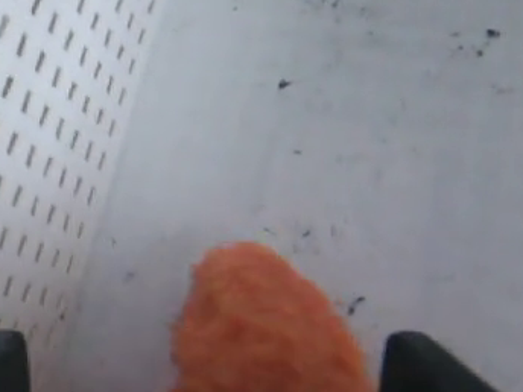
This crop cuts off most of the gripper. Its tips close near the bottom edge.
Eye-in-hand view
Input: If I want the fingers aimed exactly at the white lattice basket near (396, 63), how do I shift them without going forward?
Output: right 0.049 m; up 0.034 m
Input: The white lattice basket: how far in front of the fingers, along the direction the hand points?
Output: 0.088 m
